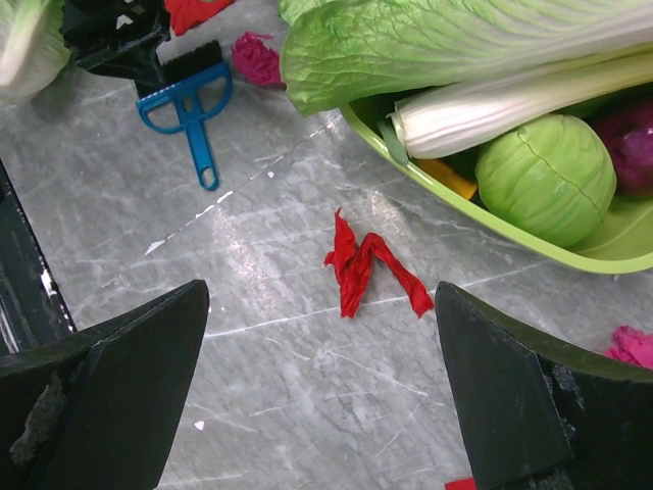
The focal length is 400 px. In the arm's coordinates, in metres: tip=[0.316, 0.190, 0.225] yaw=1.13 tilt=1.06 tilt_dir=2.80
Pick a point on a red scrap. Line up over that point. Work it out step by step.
Red scrap: at (352, 260)
Going straight down, the gripper lands at: (373, 305)
Error right in the image ≈ -0.016 m
Error up in the image ≈ 0.038 m
Image right, in the arm's axes = (cos(yaw), sin(yaw)) = (cos(1.13), sin(1.13)) = (0.427, 0.904)
Image up, in the arm's axes = (-sin(yaw), cos(yaw)) = (-0.904, 0.427)
Move = error right × image right + error up × image up = -0.016 × (0.427, 0.904) + 0.038 × (-0.904, 0.427) = (-0.041, 0.002) m
Goal = tip + move = (0.316, 0.190) + (-0.041, 0.002) = (0.275, 0.192) m
Distance to move = √((-0.041)² + 0.002²) = 0.041 m
Already lined up (within 0.02 m)? 0.041 ≥ 0.02, so no
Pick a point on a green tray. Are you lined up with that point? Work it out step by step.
Green tray: at (619, 247)
Going straight down, the gripper lands at: (373, 305)
Error right in the image ≈ 0.184 m
Error up in the image ≈ 0.041 m
Image right, in the arm's axes = (cos(yaw), sin(yaw)) = (cos(1.13), sin(1.13)) = (0.427, 0.904)
Image up, in the arm's axes = (-sin(yaw), cos(yaw)) = (-0.904, 0.427)
Move = error right × image right + error up × image up = 0.184 × (0.427, 0.904) + 0.041 × (-0.904, 0.427) = (0.042, 0.184) m
Goal = tip + move = (0.316, 0.190) + (0.042, 0.184) = (0.358, 0.374) m
Distance to move = √(0.042² + 0.184²) = 0.189 m
Lined up (within 0.02 m)? 0.189 ≥ 0.02, so no
